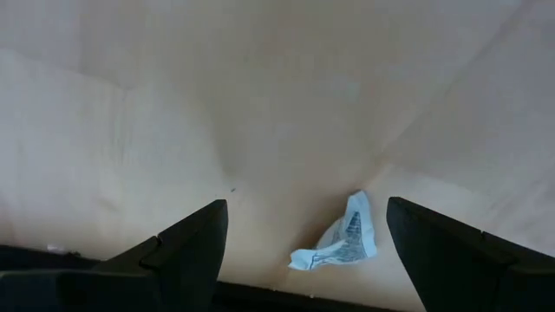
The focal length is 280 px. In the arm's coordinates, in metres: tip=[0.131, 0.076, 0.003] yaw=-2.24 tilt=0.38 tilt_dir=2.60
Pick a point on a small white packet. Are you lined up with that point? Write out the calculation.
Small white packet: pixel (345, 246)
Spot straight below the gripper: (302, 187)
Offset right in the picture ~ 0.020 m
Offset up in the picture ~ -0.029 m
Picture right, in the arm's axes = (cos(yaw), sin(yaw)) = (cos(-2.24), sin(-2.24)) = (-0.620, -0.784)
Picture up, in the arm's axes = (-sin(yaw), cos(yaw)) = (0.784, -0.620)
Move = offset right * picture right + offset up * picture up = 0.020 * (-0.620, -0.784) + (-0.029) * (0.784, -0.620) = (-0.035, 0.002) m
New position = tip + move = (0.131, 0.076) + (-0.035, 0.002) = (0.096, 0.078) m
Distance to move = sqrt((-0.035)**2 + 0.002**2) = 0.035 m
Lined up (within 0.02 m)? 0.035 >= 0.02, so no
